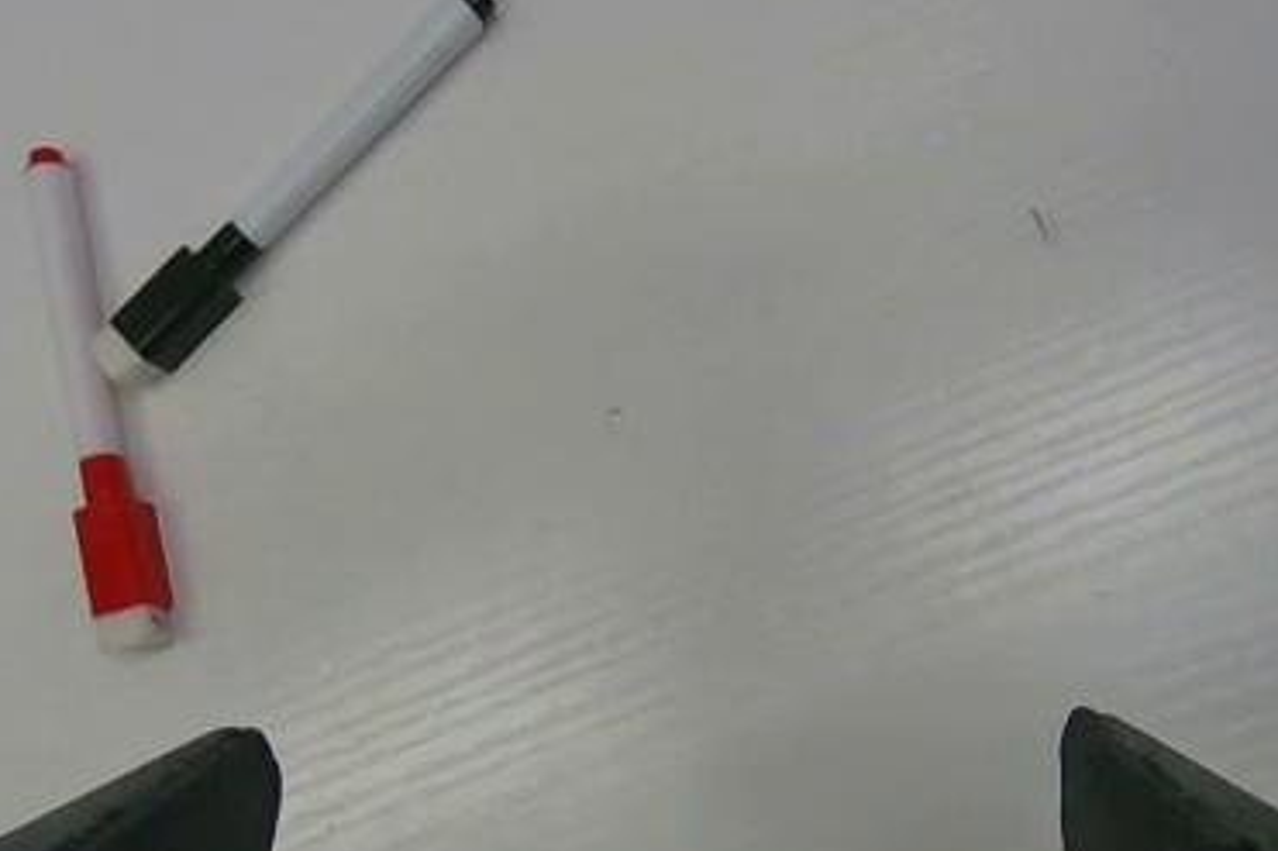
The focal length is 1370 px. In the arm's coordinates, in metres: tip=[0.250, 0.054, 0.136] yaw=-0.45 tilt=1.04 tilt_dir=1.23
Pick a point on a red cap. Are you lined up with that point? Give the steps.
Red cap: pixel (118, 528)
Going straight down, the gripper lands at: (798, 771)
Offset right in the image ≈ -0.137 m
Offset up in the image ≈ 0.051 m
Image right, in the arm's axes = (cos(yaw), sin(yaw)) = (cos(-0.45), sin(-0.45)) = (0.900, -0.435)
Image up, in the arm's axes = (-sin(yaw), cos(yaw)) = (0.435, 0.900)
Move = offset right * image right + offset up * image up = -0.137 * (0.900, -0.435) + 0.051 * (0.435, 0.900) = (-0.101, 0.105) m
Goal = tip + move = (0.250, 0.054) + (-0.101, 0.105) = (0.149, 0.159) m
Length of the move = sqrt((-0.101)^2 + 0.105^2) = 0.146 m
Lined up (within 0.02 m)? 0.146 >= 0.02, so no
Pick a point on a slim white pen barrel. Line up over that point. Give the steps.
Slim white pen barrel: pixel (452, 29)
Going straight down, the gripper lands at: (798, 771)
Offset right in the image ≈ -0.066 m
Offset up in the image ≈ 0.153 m
Image right, in the arm's axes = (cos(yaw), sin(yaw)) = (cos(-0.45), sin(-0.45)) = (0.900, -0.435)
Image up, in the arm's axes = (-sin(yaw), cos(yaw)) = (0.435, 0.900)
Move = offset right * image right + offset up * image up = -0.066 * (0.900, -0.435) + 0.153 * (0.435, 0.900) = (0.007, 0.166) m
Goal = tip + move = (0.250, 0.054) + (0.007, 0.166) = (0.257, 0.220) m
Length of the move = sqrt(0.007^2 + 0.166^2) = 0.166 m
Lined up before moving (within 0.02 m)? 0.166 >= 0.02, so no
